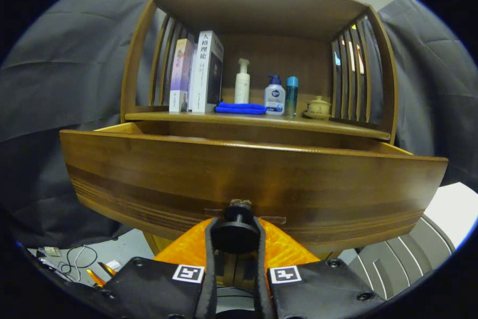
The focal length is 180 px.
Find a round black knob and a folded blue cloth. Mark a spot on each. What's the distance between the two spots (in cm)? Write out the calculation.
Round black knob: at (236, 231), depth: about 10.4 cm
Folded blue cloth: at (240, 109), depth: about 44.9 cm
Gap across the image: about 18.7 cm
Depth gap = 44.9 - 10.4 = 34.5 cm
Distance = sqrt(gap across the image^2 + depth gap^2) = sqrt(18.7^2 + 34.5^2) = 39.2 cm
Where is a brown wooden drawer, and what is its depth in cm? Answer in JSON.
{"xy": [247, 177], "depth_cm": 12.9}
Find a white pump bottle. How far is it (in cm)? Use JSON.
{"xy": [242, 81], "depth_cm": 48.9}
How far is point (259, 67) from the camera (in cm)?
56.6
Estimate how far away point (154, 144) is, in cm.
12.9
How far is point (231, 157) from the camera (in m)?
0.126
